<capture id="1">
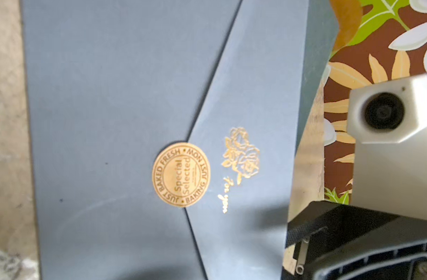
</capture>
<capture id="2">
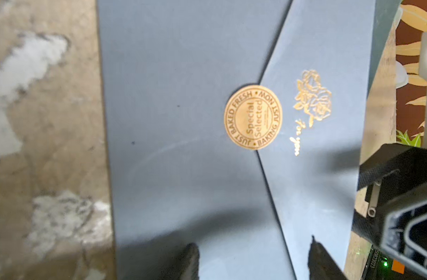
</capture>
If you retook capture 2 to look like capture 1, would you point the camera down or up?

up

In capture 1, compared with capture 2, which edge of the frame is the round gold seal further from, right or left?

right

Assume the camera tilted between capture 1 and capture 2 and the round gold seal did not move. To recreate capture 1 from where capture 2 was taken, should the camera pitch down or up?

up

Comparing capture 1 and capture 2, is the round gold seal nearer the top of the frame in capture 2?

yes

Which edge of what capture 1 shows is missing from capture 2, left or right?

right

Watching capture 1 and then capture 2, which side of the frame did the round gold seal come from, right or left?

left

